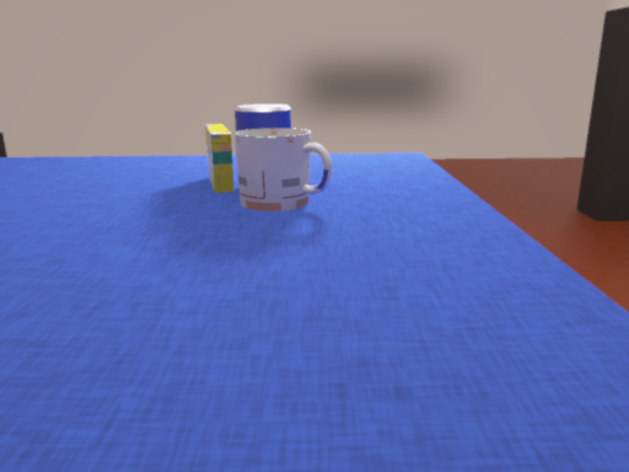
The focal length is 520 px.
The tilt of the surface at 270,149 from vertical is 1°.
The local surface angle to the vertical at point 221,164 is 0°.
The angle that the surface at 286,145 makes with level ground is 89°.
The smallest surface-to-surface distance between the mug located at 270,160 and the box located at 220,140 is 0.039 meters.
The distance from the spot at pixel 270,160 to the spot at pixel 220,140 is 0.124 meters.
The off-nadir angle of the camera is 72°.
